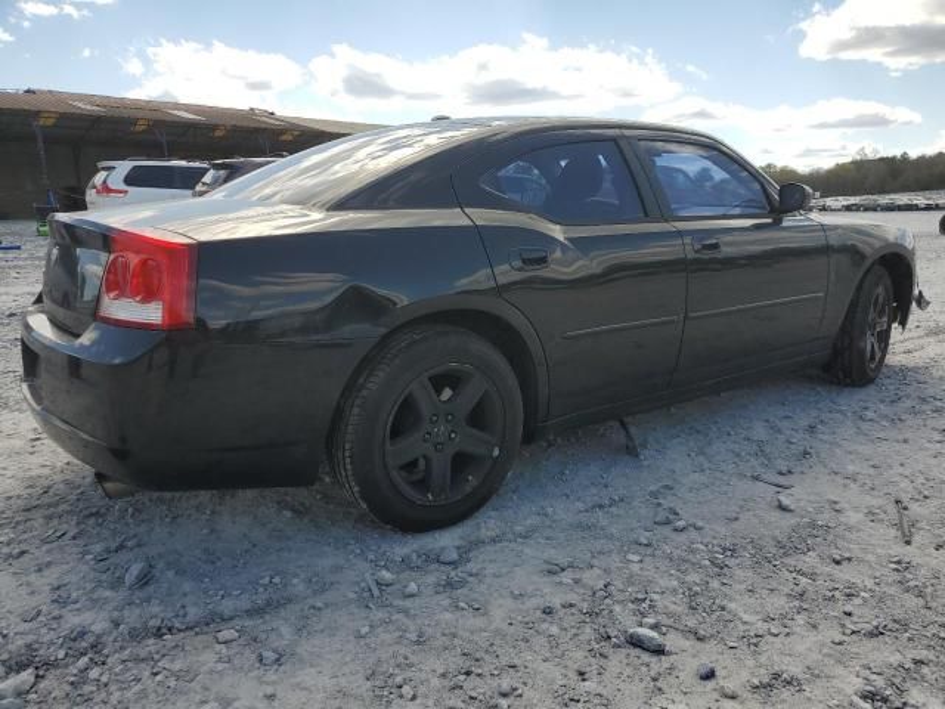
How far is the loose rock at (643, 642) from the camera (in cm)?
220.1
